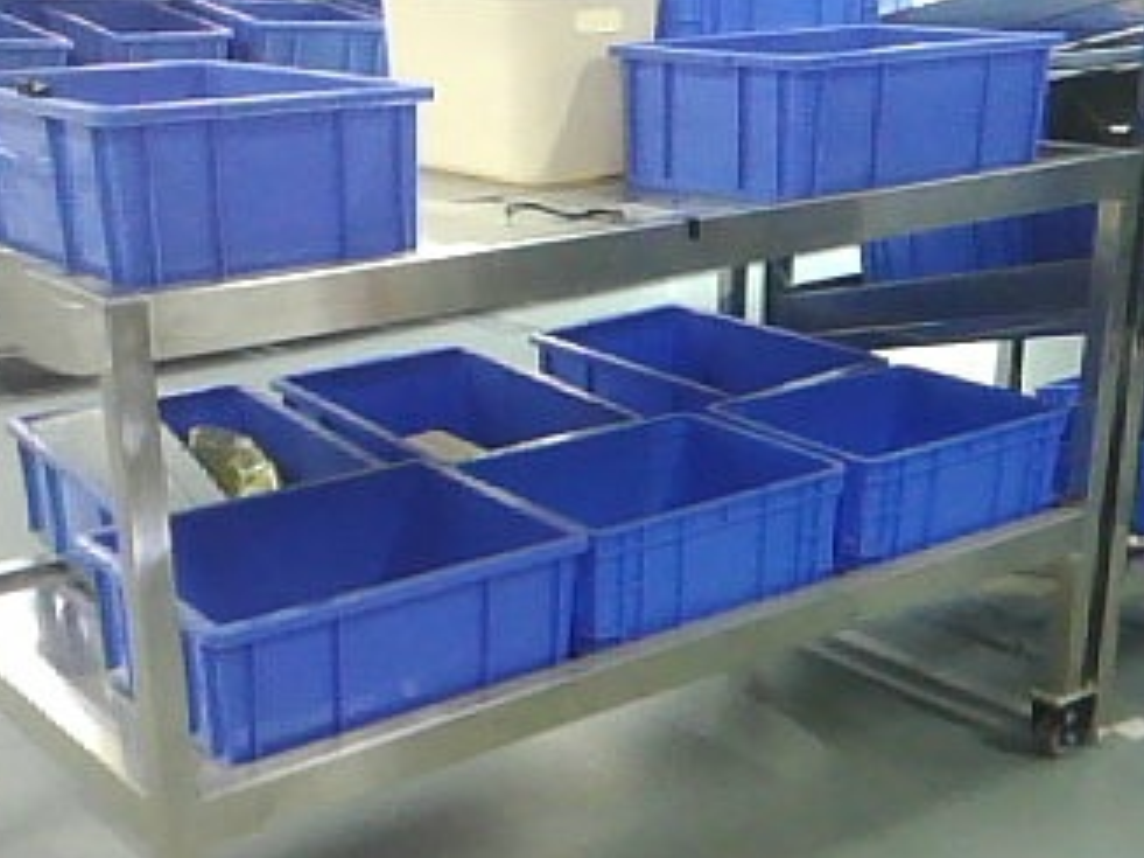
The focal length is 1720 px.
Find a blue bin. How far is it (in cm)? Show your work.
Position in the image: (771, 117)
Edges: (630, 128), (1045, 92)
Apparent span = sqrt((1045 - 630)^2 + (128 - 92)^2) = 417 px
True span: about 49.4 cm
Distance = focal length * true span / apparent span = 1720 * 49.4 / 417 = 203.8 cm
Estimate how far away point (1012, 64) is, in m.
2.096
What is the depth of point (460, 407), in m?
2.605
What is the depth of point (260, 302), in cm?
152.6
